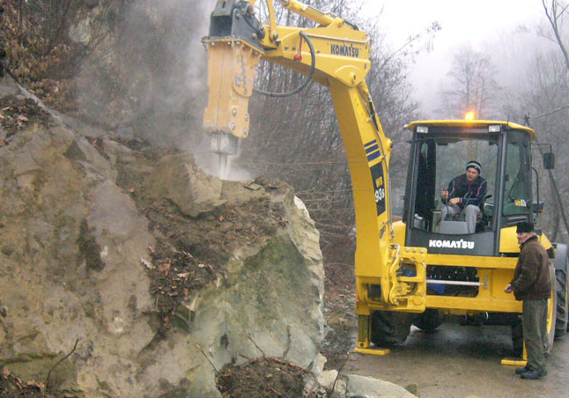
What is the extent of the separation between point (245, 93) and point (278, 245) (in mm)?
1279

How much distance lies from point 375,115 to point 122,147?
323 centimetres

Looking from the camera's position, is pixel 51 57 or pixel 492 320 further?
pixel 492 320

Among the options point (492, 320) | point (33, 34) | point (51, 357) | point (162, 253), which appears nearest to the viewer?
point (51, 357)

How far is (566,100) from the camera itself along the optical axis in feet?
120

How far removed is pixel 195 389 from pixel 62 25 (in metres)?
5.00

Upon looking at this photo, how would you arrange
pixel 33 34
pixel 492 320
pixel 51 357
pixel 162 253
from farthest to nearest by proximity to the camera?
pixel 492 320, pixel 33 34, pixel 162 253, pixel 51 357

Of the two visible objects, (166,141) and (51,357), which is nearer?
(51,357)

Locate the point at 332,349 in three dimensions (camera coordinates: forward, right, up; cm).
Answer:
(937, 63, -197)

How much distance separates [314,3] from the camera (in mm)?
15651

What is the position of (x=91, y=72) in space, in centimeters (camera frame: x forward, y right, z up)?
(861, -224, 147)

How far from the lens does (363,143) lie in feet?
26.5

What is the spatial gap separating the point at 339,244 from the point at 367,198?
7.65 metres

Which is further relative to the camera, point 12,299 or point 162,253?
point 162,253

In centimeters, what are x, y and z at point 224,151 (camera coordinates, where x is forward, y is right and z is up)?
(552, -45, 36)

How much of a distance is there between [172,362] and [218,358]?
2.06 ft

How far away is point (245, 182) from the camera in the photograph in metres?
6.55

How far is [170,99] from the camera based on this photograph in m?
9.97

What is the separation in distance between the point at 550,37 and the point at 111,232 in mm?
25043

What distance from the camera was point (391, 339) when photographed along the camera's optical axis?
938cm

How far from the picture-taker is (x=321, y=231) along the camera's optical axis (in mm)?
14382

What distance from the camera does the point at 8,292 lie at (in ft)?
14.2

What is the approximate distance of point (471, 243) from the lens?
28.8 ft
